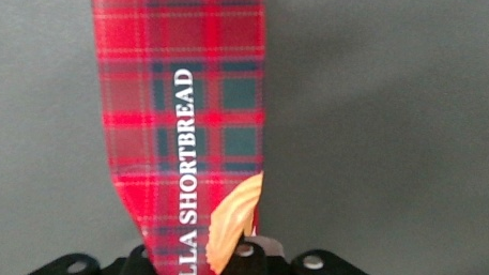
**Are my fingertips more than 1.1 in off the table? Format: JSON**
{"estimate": true}

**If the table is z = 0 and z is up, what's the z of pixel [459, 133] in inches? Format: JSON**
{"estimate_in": 0.0}

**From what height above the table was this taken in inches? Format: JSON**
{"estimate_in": 8.0}

